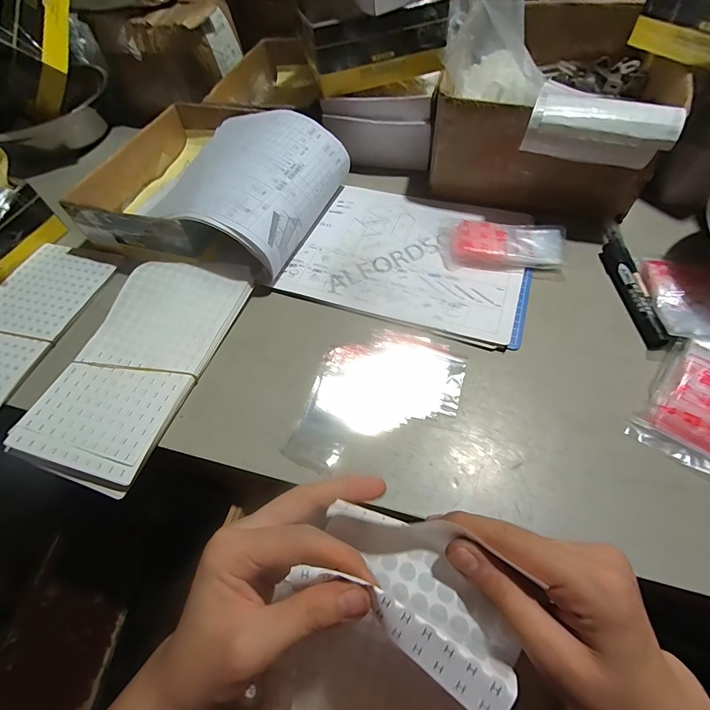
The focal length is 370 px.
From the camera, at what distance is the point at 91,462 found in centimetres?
31.8

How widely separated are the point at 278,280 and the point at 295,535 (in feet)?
0.977

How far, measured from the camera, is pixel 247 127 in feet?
1.581

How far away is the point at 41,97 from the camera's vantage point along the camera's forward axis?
0.544m

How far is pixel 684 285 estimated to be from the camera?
375 millimetres

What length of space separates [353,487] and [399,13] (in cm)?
54.4

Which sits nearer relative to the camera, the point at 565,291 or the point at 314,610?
the point at 314,610

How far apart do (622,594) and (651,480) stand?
171mm

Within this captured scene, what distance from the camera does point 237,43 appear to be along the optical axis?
0.635 metres

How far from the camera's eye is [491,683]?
174 millimetres

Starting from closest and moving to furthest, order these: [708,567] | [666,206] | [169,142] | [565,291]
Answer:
1. [708,567]
2. [565,291]
3. [666,206]
4. [169,142]

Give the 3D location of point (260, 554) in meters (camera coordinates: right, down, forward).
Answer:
(-0.052, 0.111, 0.206)

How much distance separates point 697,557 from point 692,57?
0.512 meters

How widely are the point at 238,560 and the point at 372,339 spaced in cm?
22.8

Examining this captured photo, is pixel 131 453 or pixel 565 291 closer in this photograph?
pixel 131 453

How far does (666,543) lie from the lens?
27.3 centimetres

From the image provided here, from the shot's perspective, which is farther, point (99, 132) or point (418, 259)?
point (99, 132)

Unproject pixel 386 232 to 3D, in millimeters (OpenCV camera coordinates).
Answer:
(40, -157, 474)

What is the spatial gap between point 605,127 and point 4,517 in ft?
4.656

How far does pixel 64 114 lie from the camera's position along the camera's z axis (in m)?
0.578

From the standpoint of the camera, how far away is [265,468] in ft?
1.075

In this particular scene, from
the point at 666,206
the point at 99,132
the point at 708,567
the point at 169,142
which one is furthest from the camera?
the point at 99,132

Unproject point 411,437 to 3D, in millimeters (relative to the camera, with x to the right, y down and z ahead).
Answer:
(49, 72, 322)
